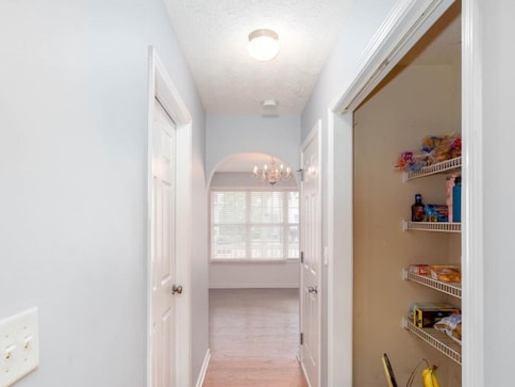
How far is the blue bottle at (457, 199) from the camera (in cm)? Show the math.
Opposite edges: (457, 177), (457, 222)
Real size ≈ 23.1 cm
Apparent size = 222 − 177 = 45 px
Focal length ≈ 330 px
Distance = focal length × real size ÷ apparent size = 330 × 23.1 ÷ 45 = 169.4 cm
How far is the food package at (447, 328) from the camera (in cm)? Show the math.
Opposite edges: (460, 314), (460, 344)
Real size ≈ 17.6 cm
Apparent size = 344 − 314 = 30 px
Distance = focal length × real size ÷ apparent size = 330 × 17.6 ÷ 30 = 193.6 cm
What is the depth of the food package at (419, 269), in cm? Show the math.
Opposite edges: (409, 269), (430, 269)
Real size ≈ 14.0 cm
Apparent size = 430 − 409 = 21 px
Distance = focal length × real size ÷ apparent size = 330 × 14.0 ÷ 21 = 220.0 cm
